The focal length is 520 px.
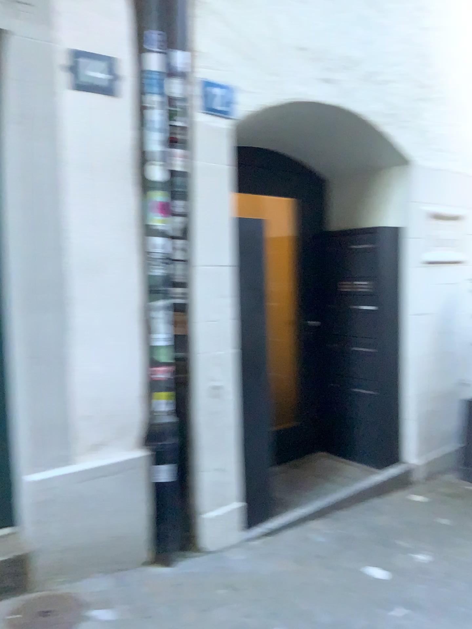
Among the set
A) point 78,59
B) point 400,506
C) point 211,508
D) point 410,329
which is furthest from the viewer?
point 410,329

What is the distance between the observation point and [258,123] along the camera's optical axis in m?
3.20

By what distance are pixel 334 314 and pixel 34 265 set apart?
85.4 inches

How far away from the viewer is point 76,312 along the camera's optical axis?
7.25 feet

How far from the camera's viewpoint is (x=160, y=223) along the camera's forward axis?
2.51m

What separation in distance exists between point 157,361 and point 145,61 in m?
1.40

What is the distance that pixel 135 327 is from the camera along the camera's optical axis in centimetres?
237

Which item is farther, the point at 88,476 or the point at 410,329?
the point at 410,329

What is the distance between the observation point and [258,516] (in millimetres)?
2859

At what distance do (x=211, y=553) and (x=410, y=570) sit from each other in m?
0.98

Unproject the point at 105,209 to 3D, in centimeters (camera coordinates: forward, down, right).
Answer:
(225, -42, -55)

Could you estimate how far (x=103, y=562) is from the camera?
7.51 ft

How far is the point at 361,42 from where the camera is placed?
3037 mm

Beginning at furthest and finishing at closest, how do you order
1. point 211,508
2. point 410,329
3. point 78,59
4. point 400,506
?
point 410,329 > point 400,506 > point 211,508 > point 78,59

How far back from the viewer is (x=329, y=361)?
12.4 ft

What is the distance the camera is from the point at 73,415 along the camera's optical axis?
7.40 feet

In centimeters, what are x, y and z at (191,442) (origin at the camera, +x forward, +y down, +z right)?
(251, 65, -21)

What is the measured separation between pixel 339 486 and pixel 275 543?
2.76 ft

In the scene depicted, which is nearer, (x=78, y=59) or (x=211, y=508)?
(x=78, y=59)

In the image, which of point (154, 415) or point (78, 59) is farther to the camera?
point (154, 415)

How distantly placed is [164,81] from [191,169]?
43cm

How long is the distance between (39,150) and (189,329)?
1043mm

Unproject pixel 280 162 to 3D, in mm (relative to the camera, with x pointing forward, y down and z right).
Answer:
(3596, -998, 310)
